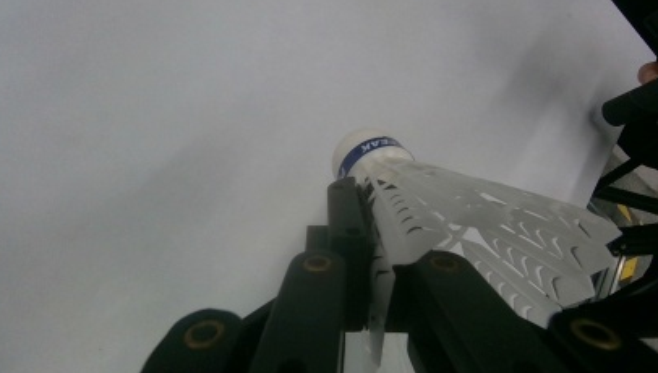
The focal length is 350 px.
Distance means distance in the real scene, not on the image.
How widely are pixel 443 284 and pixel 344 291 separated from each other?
1.9 cm

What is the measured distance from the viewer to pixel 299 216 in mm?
196

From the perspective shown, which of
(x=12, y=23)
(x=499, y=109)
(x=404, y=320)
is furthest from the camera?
(x=499, y=109)

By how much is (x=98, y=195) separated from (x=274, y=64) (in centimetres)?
12.1

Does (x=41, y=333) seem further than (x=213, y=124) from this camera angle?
No

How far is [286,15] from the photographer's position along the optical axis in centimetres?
22.8

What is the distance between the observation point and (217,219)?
18.0 cm

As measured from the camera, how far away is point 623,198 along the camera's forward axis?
1.172 metres

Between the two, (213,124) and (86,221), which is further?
(213,124)

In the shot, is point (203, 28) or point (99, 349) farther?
point (203, 28)

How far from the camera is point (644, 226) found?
4.200 feet

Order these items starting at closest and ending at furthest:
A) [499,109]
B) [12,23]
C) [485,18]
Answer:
[12,23]
[499,109]
[485,18]

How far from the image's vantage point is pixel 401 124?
24.0cm

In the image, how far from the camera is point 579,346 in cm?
5.5

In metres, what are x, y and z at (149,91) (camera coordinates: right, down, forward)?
(-0.095, -0.050, 0.184)

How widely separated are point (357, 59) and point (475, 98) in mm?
102

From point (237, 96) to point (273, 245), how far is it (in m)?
0.087

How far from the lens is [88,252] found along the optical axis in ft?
0.510

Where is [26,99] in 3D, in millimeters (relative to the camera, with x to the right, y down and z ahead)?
(-141, -40, 161)

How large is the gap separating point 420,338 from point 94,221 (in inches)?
6.10

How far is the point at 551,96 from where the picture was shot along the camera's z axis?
30.9 cm

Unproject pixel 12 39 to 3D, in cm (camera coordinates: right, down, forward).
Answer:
(-15.1, -7.0, 16.5)

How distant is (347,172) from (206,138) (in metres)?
0.088
